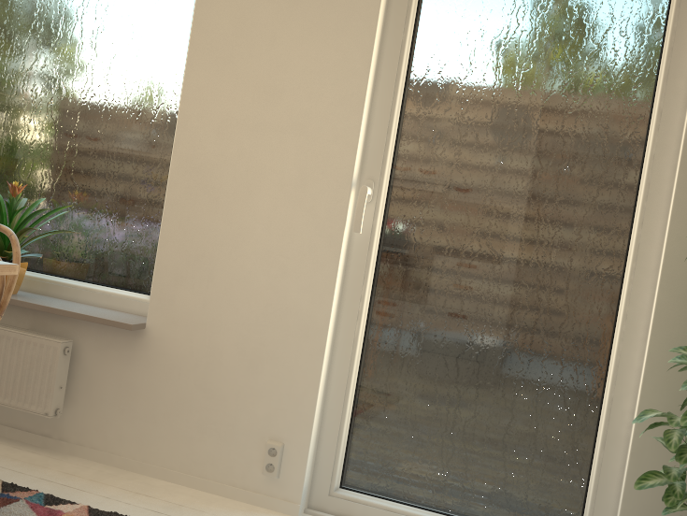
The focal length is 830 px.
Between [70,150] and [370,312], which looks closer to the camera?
[370,312]

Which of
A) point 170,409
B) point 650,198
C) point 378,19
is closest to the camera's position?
point 650,198

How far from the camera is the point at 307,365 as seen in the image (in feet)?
9.07

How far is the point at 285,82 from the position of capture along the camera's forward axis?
280 cm

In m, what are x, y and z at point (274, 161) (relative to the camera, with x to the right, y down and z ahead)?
(-0.23, -0.33, 2.81)

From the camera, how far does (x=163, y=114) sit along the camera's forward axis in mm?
3127

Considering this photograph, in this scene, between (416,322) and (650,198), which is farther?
(416,322)

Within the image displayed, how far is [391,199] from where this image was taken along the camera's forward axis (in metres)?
2.81

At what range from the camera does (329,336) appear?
2764 mm

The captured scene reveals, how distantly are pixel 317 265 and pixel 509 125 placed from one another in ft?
2.55

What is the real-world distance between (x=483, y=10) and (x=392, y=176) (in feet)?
2.03

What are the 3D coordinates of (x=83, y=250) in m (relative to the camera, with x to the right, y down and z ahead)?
(-1.01, -0.03, 3.22)

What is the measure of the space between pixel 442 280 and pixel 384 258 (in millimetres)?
212

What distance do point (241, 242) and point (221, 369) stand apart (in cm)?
44

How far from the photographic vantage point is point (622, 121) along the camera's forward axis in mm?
2595

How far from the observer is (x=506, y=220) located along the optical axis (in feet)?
8.85

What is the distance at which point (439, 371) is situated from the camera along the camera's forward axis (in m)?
2.76

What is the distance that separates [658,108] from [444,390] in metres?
1.11

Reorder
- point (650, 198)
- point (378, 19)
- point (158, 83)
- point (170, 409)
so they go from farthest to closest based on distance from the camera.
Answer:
point (158, 83)
point (170, 409)
point (378, 19)
point (650, 198)

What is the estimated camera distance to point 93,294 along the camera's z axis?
3165 mm

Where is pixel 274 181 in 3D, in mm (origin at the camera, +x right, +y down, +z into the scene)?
(-235, -258, 2806)

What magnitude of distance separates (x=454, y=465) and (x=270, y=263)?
2.97 feet

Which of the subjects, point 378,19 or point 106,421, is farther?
point 106,421
